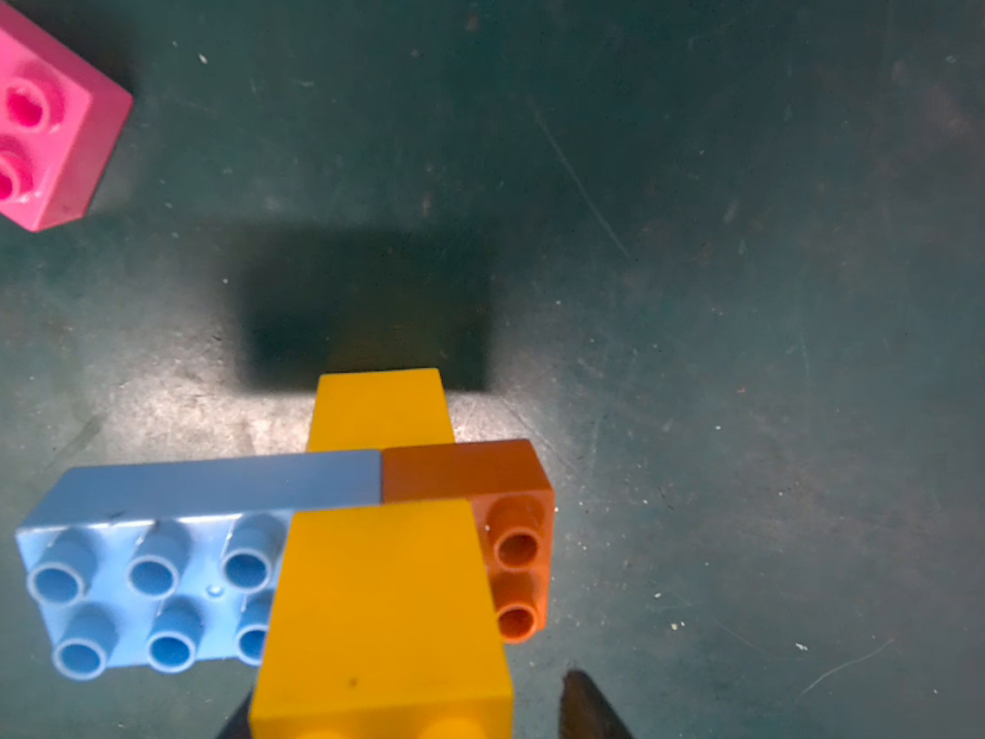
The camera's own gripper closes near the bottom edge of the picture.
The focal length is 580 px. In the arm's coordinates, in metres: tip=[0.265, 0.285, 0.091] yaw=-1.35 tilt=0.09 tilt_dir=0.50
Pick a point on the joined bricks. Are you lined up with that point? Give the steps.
Joined bricks: at (375, 589)
Going straight down, the gripper lands at: (411, 712)
Offset right in the picture ≈ -0.006 m
Offset up in the picture ≈ 0.025 m
Picture right, in the arm's axes = (cos(yaw), sin(yaw)) = (cos(-1.35), sin(-1.35)) = (0.219, -0.976)
Picture up, in the arm's axes = (-sin(yaw), cos(yaw)) = (0.976, 0.219)
Move = offset right × picture right + offset up × picture up = -0.006 × (0.219, -0.976) + 0.025 × (0.976, 0.219) = (0.023, 0.011) m
New position = tip + move = (0.265, 0.285) + (0.023, 0.011) = (0.288, 0.296) m
Length of the move = √(0.023² + 0.011²) = 0.025 m
Lined up (within 0.02 m)? 0.025 ≥ 0.02, so no
